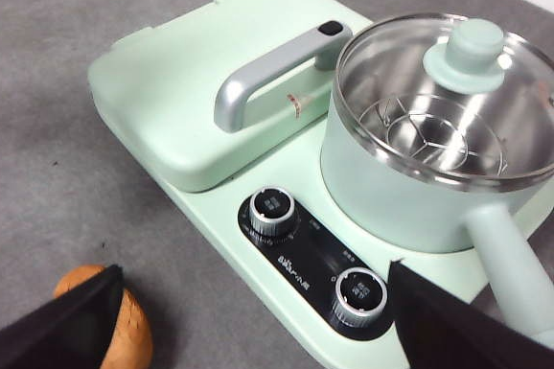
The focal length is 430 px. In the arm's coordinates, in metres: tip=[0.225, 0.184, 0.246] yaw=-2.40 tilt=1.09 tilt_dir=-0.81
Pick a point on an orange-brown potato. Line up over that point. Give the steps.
Orange-brown potato: at (126, 359)
Where the gripper would land: below the image
Error right in the image ≈ -0.089 m
Error up in the image ≈ 0.039 m
Image right, in the arm's axes = (cos(yaw), sin(yaw)) = (cos(-2.40), sin(-2.40)) = (-0.737, -0.675)
Image up, in the arm's axes = (-sin(yaw), cos(yaw)) = (0.675, -0.737)
Move = error right × image right + error up × image up = -0.089 × (-0.737, -0.675) + 0.039 × (0.675, -0.737) = (0.092, 0.031) m
Target = tip + move = (0.225, 0.184) + (0.092, 0.031) = (0.317, 0.215) m
Distance to move = √(0.092² + 0.031²) = 0.097 m
Already lined up (within 0.02 m)? 0.097 ≥ 0.02, so no
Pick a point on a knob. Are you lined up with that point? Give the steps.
Knob: at (360, 294)
Where the gripper would land: below the image
Error right in the image ≈ 0.064 m
Error up in the image ≈ 0.066 m
Image right, in the arm's axes = (cos(yaw), sin(yaw)) = (cos(-2.40), sin(-2.40)) = (-0.737, -0.675)
Image up, in the arm's axes = (-sin(yaw), cos(yaw)) = (0.675, -0.737)
Move = error right × image right + error up × image up = 0.064 × (-0.737, -0.675) + 0.066 × (0.675, -0.737) = (-0.003, -0.092) m
Target = tip + move = (0.225, 0.184) + (-0.003, -0.092) = (0.222, 0.092) m
Distance to move = √((-0.003)² + (-0.092)²) = 0.092 m
Lined up (within 0.02 m)? 0.092 ≥ 0.02, so no
